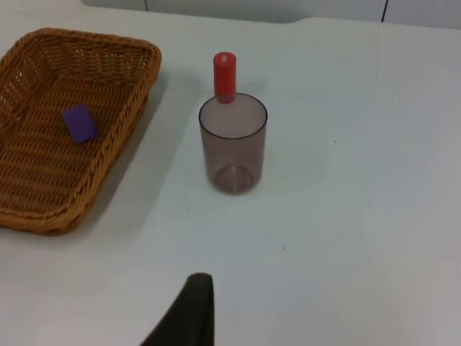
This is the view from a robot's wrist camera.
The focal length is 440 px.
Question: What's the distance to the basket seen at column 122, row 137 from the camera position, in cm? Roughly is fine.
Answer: 48

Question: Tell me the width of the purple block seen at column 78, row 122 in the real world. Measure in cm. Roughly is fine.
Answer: 3

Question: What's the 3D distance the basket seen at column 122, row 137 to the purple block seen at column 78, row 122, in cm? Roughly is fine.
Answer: 8

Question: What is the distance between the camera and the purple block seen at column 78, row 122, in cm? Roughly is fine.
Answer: 52

